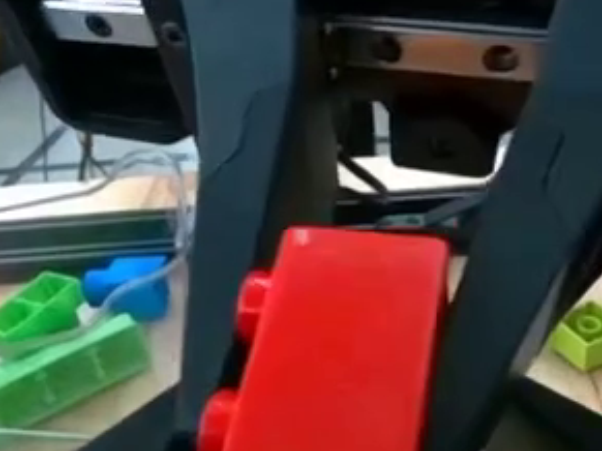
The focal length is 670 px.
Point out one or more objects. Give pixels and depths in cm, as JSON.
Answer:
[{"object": "red brick", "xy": [338, 375], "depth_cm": 6.8}]

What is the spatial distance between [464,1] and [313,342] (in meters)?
0.072

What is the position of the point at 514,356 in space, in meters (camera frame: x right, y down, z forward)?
(0.024, 0.015, 0.074)

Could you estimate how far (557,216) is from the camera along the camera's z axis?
0.080 m

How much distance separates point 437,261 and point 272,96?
3.8 cm

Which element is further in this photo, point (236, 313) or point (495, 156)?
point (495, 156)

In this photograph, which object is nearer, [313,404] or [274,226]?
[313,404]

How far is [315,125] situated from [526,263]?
4.8 cm

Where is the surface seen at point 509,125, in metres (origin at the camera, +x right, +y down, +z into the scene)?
(0.041, -0.019, 0.133)

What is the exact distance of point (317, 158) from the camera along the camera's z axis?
0.383 feet

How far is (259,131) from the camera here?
0.311 ft

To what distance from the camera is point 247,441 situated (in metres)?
0.067

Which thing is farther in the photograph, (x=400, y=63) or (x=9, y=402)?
(x=9, y=402)

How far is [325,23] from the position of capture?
0.118 metres

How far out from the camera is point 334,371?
6.8 centimetres

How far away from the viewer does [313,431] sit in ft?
0.216

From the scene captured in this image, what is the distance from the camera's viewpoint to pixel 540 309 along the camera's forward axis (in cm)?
7.6

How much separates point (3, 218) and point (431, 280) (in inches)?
23.64
